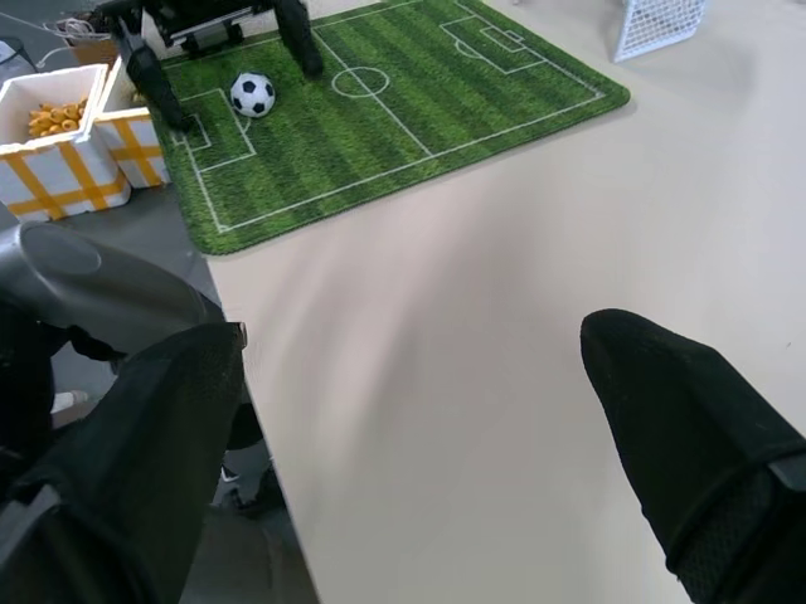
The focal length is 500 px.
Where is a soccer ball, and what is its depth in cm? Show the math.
Position in the image: (249, 95)
Edge pixels: (231, 95), (275, 95)
Size in the image = 275 - 231 = 44 px
Real size ~ 2.4 cm
Depth = focal length * real size / size in the image = 500 * 2.4 / 44 = 27.3 cm
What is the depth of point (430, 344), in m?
0.183
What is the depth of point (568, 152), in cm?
24.7
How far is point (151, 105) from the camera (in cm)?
28.3
